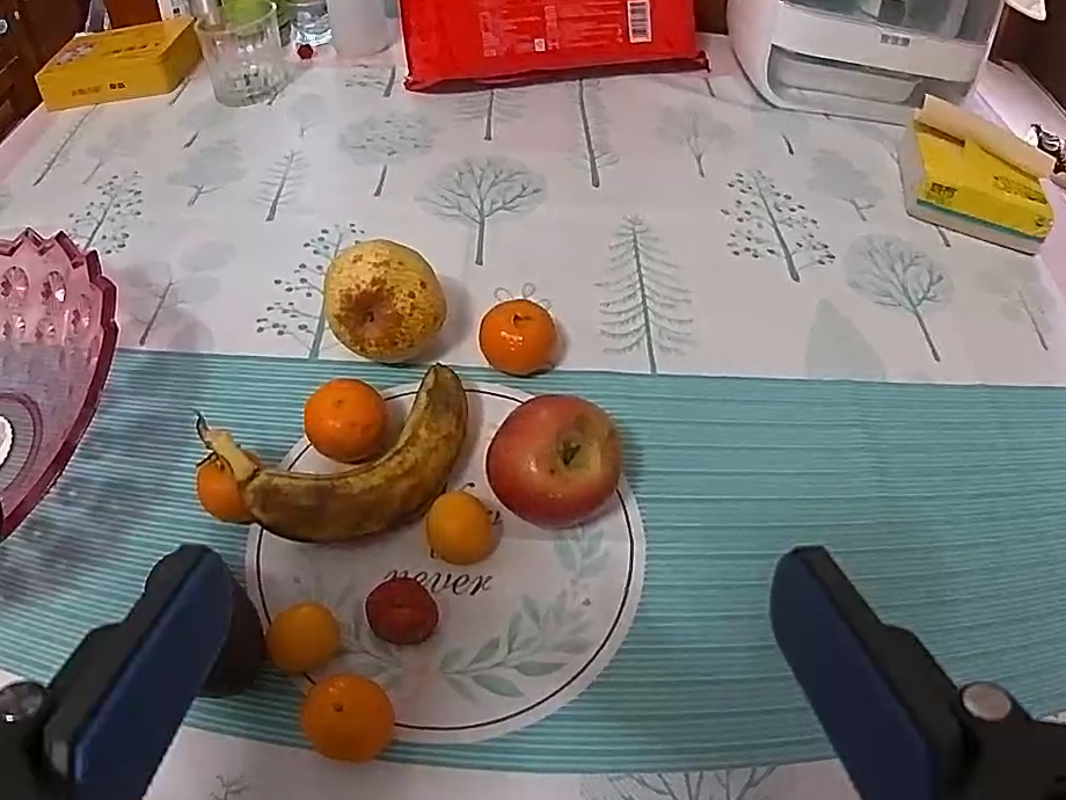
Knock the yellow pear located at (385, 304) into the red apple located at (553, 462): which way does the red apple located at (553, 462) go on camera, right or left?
right

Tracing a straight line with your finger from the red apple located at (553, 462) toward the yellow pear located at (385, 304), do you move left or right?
left

